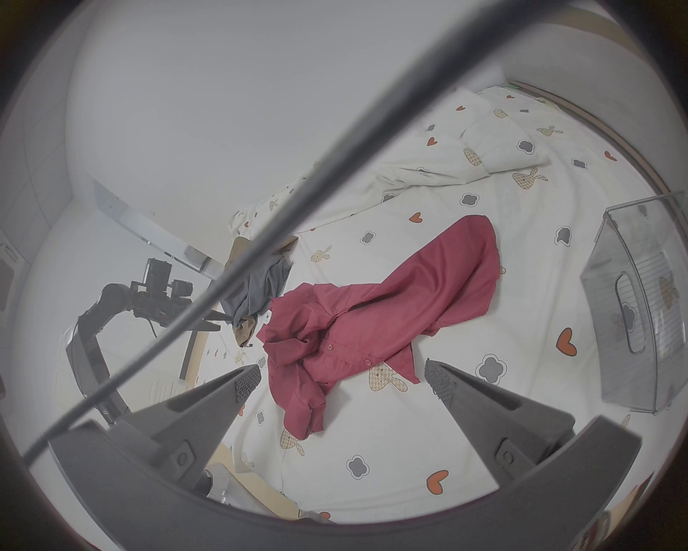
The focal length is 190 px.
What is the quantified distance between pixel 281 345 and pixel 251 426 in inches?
13.14

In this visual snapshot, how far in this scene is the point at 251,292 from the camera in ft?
2.028

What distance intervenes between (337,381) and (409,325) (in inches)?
7.45

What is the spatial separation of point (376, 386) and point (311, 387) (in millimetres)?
127

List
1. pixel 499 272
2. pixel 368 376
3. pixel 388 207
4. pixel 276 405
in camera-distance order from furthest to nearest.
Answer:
pixel 388 207
pixel 276 405
pixel 368 376
pixel 499 272

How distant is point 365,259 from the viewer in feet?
1.586

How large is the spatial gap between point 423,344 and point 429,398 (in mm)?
92

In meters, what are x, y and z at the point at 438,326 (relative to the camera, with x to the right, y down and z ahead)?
(0.161, 0.085, 0.288)

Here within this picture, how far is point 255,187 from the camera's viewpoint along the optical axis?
3.811 ft

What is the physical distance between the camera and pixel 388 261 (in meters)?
0.436

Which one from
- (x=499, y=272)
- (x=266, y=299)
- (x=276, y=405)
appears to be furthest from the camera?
(x=266, y=299)

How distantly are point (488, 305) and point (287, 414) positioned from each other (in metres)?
0.420

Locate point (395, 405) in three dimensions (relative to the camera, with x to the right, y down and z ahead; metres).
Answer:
(0.090, 0.222, 0.273)

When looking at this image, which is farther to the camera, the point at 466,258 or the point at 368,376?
the point at 368,376

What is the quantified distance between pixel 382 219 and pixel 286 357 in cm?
44.2

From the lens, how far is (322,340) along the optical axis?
40.8cm

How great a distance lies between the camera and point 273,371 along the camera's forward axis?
0.415 metres

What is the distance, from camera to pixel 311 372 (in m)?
0.373

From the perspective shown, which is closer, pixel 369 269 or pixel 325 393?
pixel 325 393

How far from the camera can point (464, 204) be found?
14.64 inches

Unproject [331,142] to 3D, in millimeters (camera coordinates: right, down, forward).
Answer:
(-66, -725, 881)

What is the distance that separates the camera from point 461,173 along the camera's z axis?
37.3cm

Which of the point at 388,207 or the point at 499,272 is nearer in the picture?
the point at 499,272
